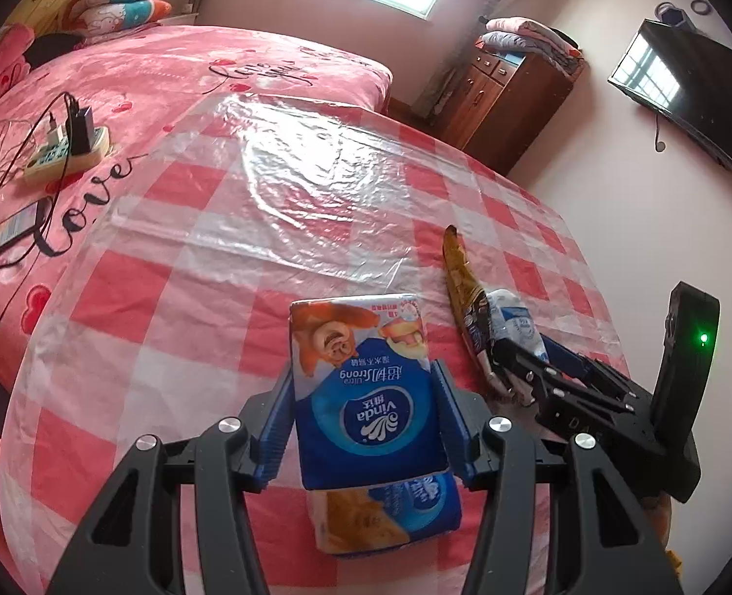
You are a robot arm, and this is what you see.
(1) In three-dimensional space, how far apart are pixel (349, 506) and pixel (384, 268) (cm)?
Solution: 16.0cm
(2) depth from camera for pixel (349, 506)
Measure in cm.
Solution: 10.8cm
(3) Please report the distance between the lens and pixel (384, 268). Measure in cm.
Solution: 21.9cm
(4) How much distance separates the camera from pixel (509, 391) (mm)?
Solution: 175mm
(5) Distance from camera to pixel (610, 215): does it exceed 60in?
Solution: no
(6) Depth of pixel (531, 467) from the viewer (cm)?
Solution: 5.7cm
